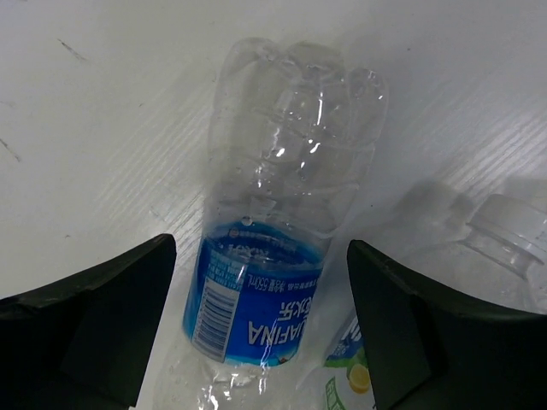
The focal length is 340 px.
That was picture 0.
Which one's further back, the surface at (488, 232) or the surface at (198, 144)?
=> Between the surface at (488, 232) and the surface at (198, 144), the one lying at greater depth is the surface at (198, 144).
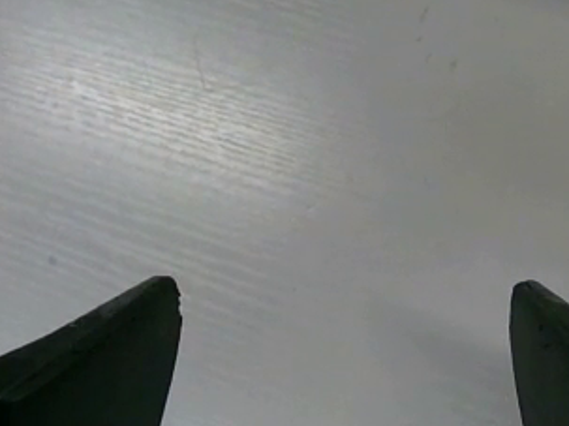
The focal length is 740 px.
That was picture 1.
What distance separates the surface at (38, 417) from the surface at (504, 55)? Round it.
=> The segment joining the surface at (38, 417) and the surface at (504, 55) has a length of 9 in.
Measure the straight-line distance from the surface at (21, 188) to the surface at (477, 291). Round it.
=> Between the surface at (21, 188) and the surface at (477, 291), the distance is 7 in.
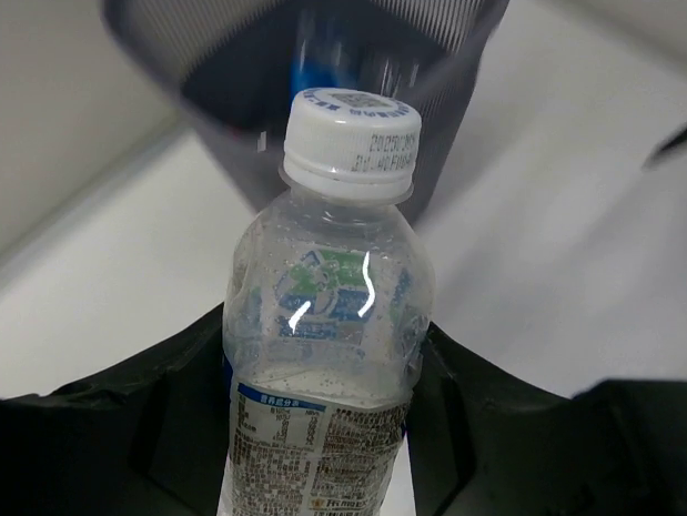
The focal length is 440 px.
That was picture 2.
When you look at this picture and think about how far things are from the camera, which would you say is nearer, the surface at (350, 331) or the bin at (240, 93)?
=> Of the surface at (350, 331) and the bin at (240, 93), the shallower in depth is the surface at (350, 331).
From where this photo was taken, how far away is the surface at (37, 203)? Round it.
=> The surface at (37, 203) is at a depth of 23 in.
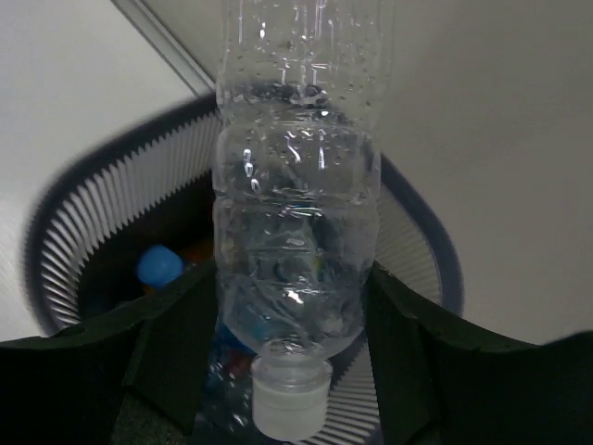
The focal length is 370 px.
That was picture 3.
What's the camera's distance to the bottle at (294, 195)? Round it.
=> Looking through the camera, the bottle at (294, 195) is about 5 in away.
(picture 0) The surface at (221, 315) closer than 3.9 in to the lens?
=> No.
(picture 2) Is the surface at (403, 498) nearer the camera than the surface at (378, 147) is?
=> No.
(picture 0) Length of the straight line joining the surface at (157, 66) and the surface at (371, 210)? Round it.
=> Between the surface at (157, 66) and the surface at (371, 210), the distance is 5 in.
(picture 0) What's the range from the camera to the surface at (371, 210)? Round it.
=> From the lens, the surface at (371, 210) is about 7 in away.
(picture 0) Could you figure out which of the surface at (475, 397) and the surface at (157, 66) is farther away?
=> Between the surface at (157, 66) and the surface at (475, 397), the one that lies farther from the camera is the surface at (157, 66).
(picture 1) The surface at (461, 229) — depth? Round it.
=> Measured from the camera, the surface at (461, 229) is 11 in away.
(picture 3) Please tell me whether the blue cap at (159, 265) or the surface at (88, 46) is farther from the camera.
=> Between the surface at (88, 46) and the blue cap at (159, 265), the one that lies farther from the camera is the surface at (88, 46).
